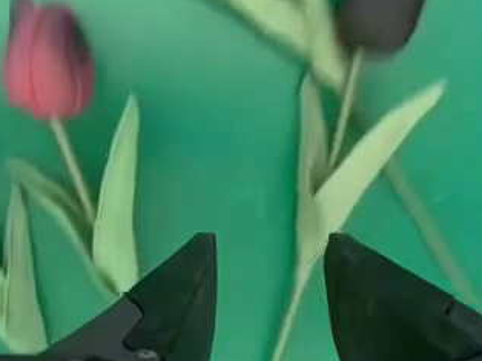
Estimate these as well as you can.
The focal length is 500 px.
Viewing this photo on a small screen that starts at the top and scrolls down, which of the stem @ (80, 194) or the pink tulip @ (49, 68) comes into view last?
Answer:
the stem
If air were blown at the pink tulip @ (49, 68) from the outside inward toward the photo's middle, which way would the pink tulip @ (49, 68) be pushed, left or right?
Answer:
right
